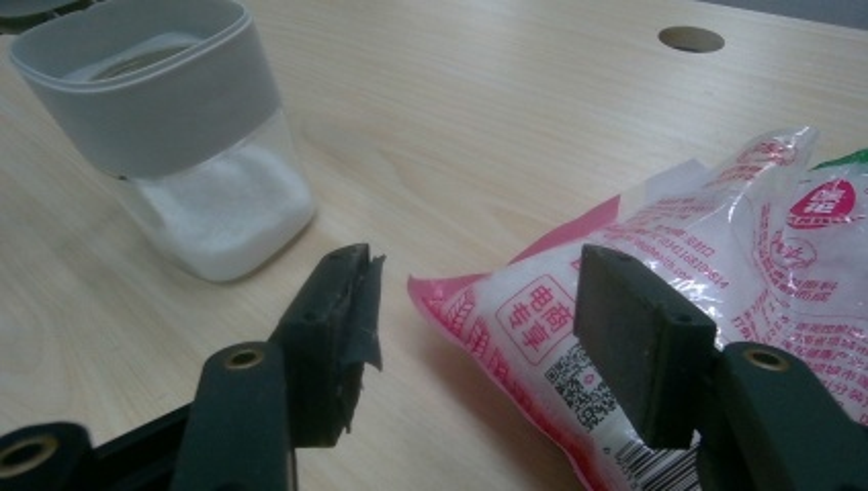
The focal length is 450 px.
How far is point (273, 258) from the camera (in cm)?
22.6
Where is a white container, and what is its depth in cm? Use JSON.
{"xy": [146, 72], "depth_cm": 14.3}
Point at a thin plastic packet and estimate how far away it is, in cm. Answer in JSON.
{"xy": [748, 238], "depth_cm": 14.0}
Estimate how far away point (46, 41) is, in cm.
16.1
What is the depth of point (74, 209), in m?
0.26
